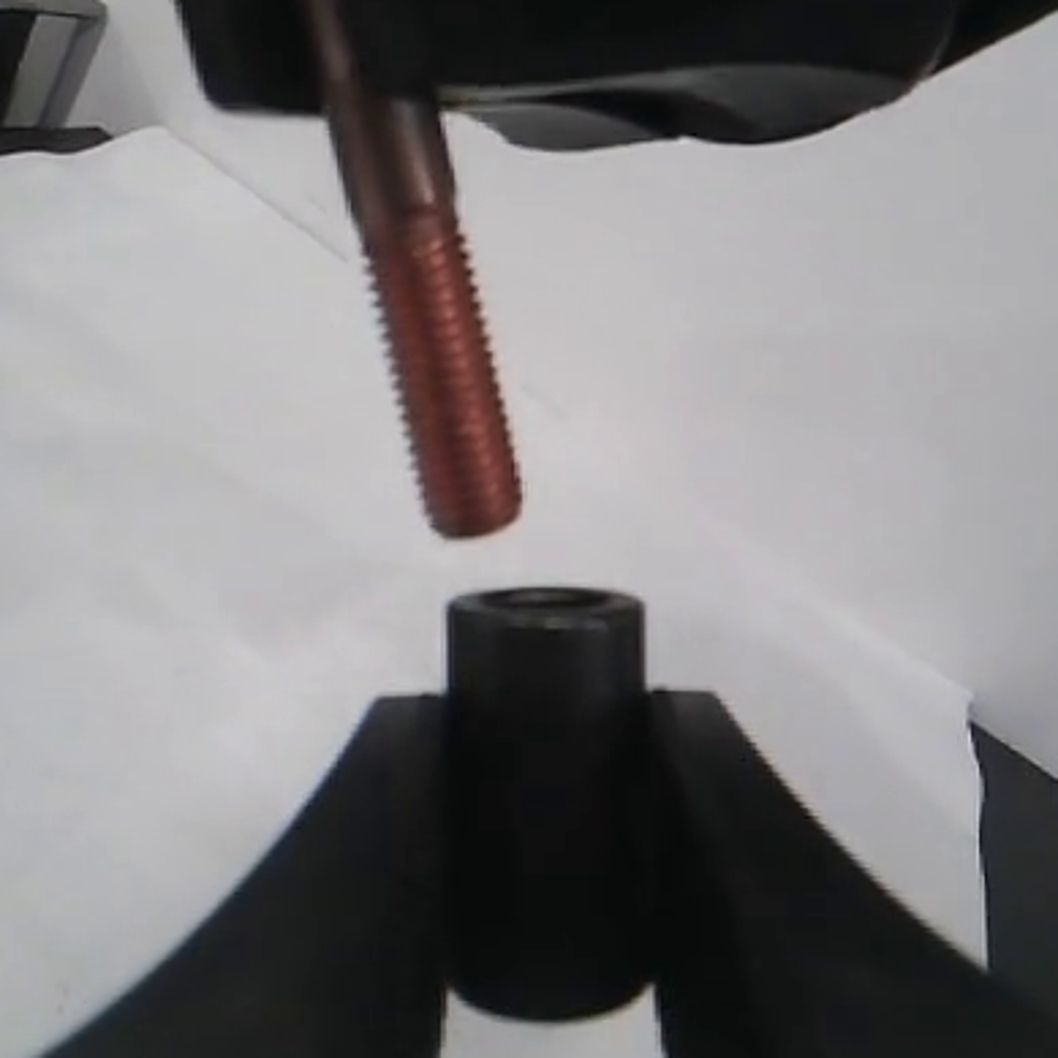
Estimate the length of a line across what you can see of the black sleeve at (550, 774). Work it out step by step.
Physical span ≈ 3.5 cm
Edges: (547, 588), (554, 1020)
Apparent span = √((554 − 547)² + (1020 − 588)²) = 432 px
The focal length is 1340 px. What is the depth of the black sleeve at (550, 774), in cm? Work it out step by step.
Distance from the camera = focal length × physical span ÷ apparent span = 1340 × 3.5 ÷ 432 = 10.9 cm
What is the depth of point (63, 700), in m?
0.398
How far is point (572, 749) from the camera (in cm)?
10.7
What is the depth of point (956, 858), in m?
0.596
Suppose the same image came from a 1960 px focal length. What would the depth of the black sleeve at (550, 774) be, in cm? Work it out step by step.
Distance from the camera = focal length × physical span ÷ apparent span = 1960 × 3.5 ÷ 432 = 15.9 cm
